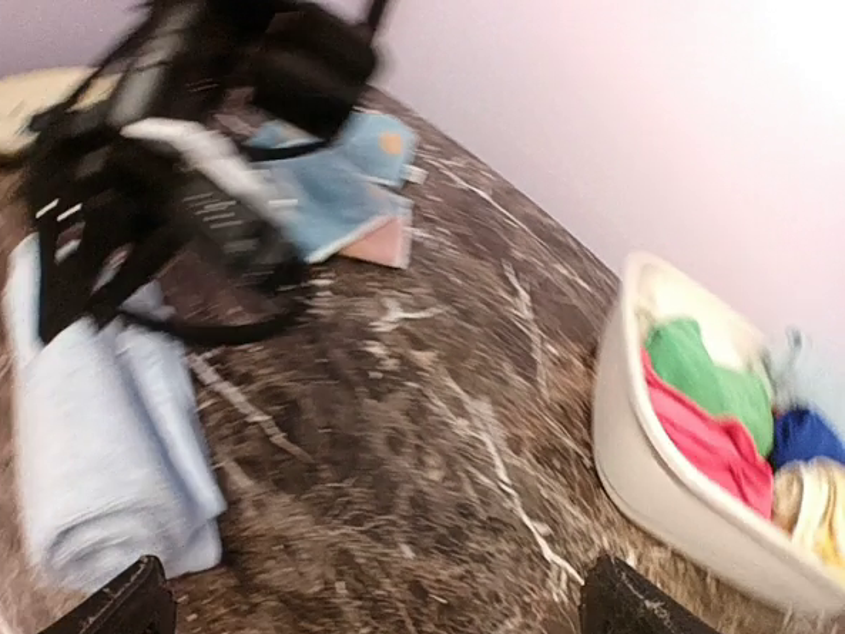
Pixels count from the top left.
the towel @ (118, 487) separation from fingertips (centimetres) = 10
